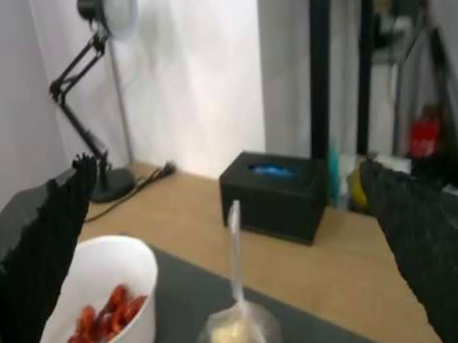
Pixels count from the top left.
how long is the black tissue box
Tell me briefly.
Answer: Looks like 22.5 cm.
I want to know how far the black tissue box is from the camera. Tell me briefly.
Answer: Close to 62.6 cm.
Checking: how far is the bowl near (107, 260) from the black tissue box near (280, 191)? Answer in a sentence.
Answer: It comes to 33.9 cm.
